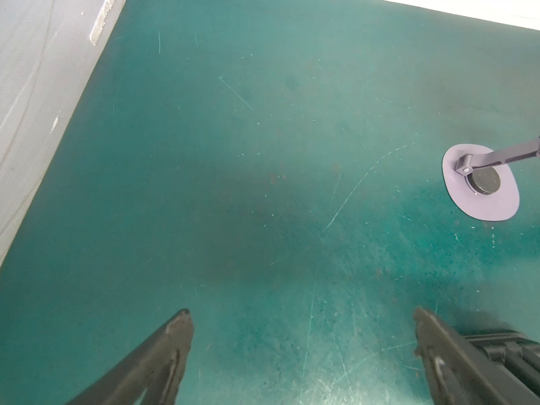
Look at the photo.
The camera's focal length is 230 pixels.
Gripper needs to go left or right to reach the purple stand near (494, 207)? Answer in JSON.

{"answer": "right"}

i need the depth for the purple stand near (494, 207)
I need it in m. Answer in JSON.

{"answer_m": 0.233}

